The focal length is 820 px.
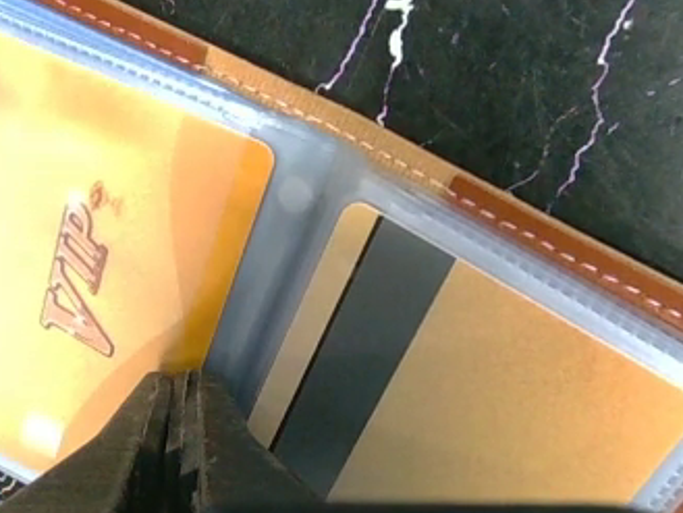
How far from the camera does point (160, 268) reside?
137mm

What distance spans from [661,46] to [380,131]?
3.8 cm

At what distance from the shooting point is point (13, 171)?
0.138 meters

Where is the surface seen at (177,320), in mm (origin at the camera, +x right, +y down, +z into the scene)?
(-28, 11, 139)

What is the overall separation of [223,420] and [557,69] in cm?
6.6

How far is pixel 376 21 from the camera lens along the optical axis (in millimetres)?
123

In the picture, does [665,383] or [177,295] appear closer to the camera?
[665,383]

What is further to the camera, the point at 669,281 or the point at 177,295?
the point at 177,295

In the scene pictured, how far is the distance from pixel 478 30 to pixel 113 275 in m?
0.071

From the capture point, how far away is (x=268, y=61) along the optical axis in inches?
5.11

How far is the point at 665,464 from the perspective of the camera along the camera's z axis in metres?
0.120

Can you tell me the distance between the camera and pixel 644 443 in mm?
119

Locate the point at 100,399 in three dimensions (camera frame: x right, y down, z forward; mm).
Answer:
(-45, 27, 148)

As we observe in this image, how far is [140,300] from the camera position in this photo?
0.457 ft

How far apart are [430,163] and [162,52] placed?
0.046 m

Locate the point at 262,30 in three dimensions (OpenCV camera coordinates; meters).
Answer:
(-0.013, -0.035, 0.129)

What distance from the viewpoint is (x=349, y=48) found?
0.125m

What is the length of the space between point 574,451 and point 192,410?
0.182ft

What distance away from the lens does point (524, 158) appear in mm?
123

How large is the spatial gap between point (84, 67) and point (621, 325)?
0.090 m
